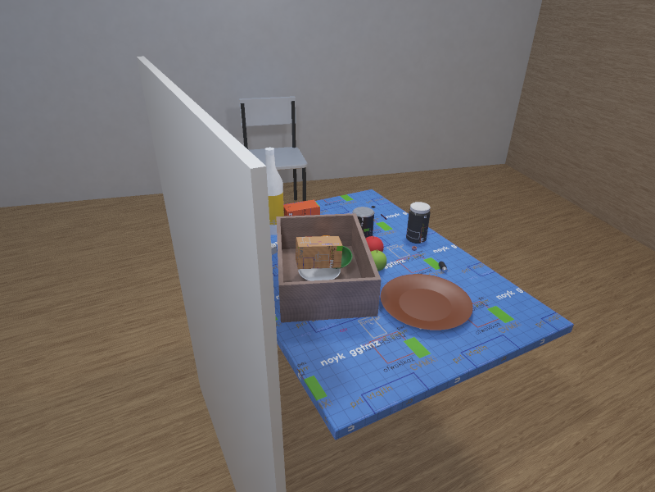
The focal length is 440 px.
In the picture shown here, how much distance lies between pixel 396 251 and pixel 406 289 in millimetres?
224

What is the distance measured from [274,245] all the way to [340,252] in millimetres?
284

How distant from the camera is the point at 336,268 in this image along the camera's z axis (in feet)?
4.269

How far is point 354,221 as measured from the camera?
1423 mm

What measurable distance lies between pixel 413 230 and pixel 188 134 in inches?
34.65

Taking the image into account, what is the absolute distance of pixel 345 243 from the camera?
149.2 cm

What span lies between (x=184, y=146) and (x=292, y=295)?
1.455ft

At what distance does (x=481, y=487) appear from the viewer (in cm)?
162.5

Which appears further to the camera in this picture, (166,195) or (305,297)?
(166,195)

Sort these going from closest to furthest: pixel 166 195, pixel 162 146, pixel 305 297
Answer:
pixel 305 297, pixel 162 146, pixel 166 195

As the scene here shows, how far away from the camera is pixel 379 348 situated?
1.084m

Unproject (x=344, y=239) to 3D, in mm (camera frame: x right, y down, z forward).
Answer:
(56, -21, 1483)

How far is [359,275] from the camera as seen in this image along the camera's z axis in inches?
53.00

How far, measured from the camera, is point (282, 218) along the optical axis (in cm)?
141.6

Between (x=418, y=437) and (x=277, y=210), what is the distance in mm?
1090

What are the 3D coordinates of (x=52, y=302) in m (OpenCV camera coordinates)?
(-1.574, 0.321, 2.530)

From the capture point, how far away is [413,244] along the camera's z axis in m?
1.518

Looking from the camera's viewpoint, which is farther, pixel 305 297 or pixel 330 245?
pixel 330 245

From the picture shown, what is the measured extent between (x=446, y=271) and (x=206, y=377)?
0.940 meters

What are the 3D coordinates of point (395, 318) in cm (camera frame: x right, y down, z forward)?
(18.1, 19.4, 118.1)

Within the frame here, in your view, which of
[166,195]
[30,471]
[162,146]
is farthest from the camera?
[30,471]

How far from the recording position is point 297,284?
1.105 m
